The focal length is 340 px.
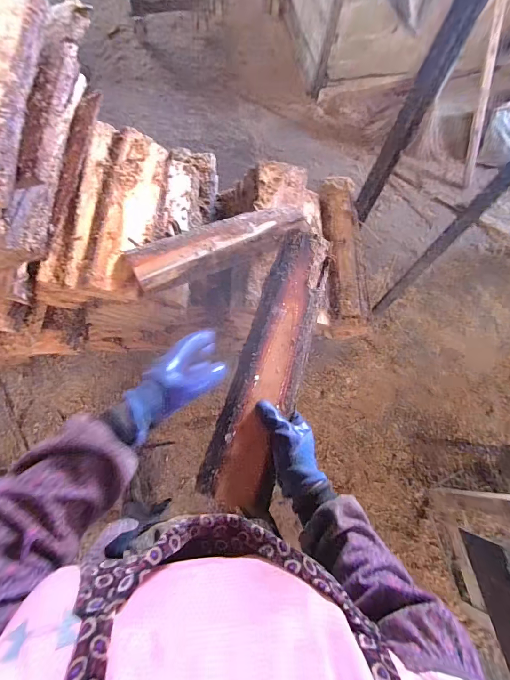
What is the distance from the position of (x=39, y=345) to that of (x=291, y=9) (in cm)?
243.2

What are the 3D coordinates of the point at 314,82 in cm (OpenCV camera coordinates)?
(32.2, -140.7, 192.9)

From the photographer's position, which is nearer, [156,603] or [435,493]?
[156,603]

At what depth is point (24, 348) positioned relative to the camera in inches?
33.00

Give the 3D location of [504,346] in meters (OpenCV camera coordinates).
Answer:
(1.182, 0.033, 1.688)

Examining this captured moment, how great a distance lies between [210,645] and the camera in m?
0.221

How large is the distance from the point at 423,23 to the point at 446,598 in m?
2.496

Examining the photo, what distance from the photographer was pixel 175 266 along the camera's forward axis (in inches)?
32.20

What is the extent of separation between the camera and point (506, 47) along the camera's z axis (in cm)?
195.0

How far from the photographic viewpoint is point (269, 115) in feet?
6.320

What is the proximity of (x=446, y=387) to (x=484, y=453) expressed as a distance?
0.312 meters

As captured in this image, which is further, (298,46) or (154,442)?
(298,46)

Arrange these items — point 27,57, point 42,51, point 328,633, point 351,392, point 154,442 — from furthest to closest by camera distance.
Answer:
point 351,392
point 154,442
point 42,51
point 27,57
point 328,633

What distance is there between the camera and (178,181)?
99.4 centimetres

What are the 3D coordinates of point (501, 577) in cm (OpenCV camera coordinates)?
(45.7, 44.1, 65.0)

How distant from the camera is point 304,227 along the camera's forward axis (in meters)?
0.948

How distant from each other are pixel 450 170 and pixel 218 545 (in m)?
2.198

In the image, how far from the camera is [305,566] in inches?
10.85

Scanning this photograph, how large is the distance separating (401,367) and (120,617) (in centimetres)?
151.8

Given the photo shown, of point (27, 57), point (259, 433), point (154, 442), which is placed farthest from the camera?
point (154, 442)

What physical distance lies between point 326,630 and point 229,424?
0.999ft

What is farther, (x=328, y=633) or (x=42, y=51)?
(x=42, y=51)

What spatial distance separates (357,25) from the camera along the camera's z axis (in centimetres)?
167.0
